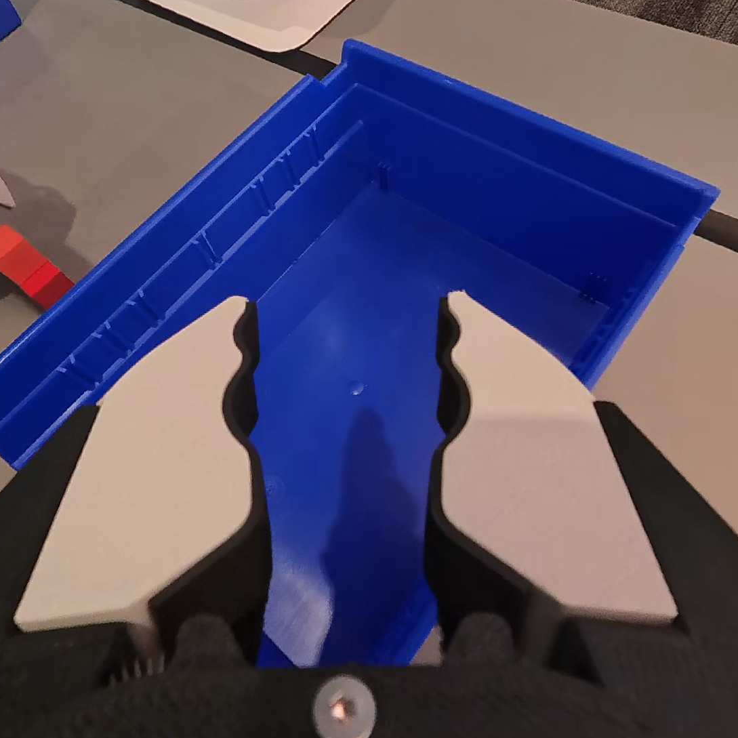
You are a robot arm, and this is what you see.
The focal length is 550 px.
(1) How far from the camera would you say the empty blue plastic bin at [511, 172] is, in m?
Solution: 0.296
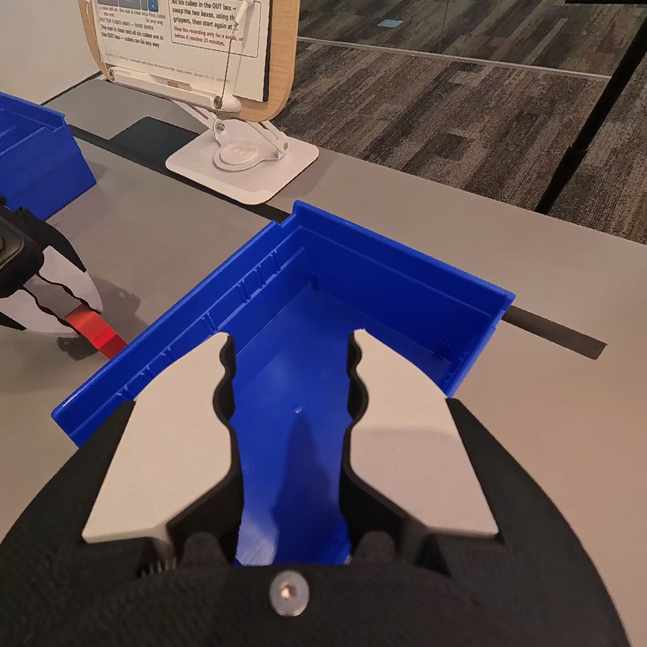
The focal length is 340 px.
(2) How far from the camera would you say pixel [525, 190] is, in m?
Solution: 1.618
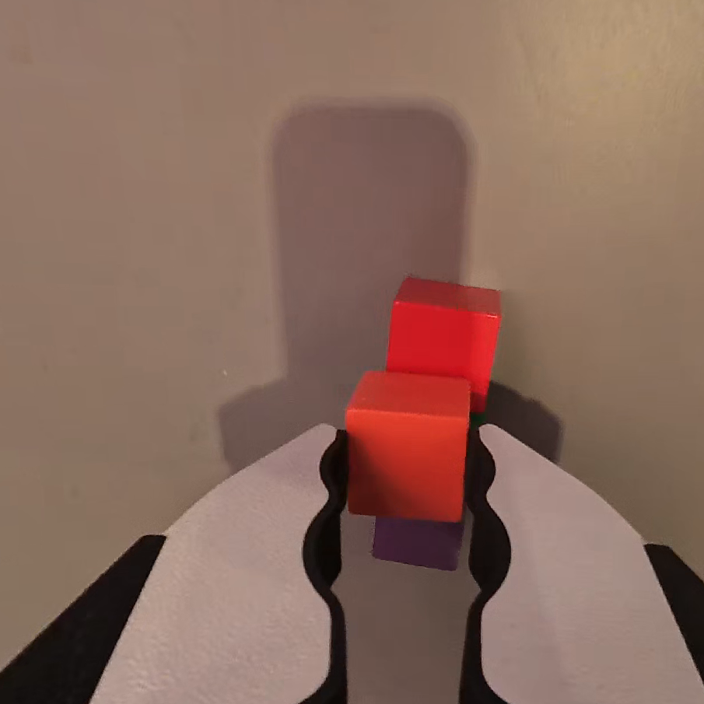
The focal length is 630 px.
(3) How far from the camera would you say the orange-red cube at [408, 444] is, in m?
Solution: 0.126
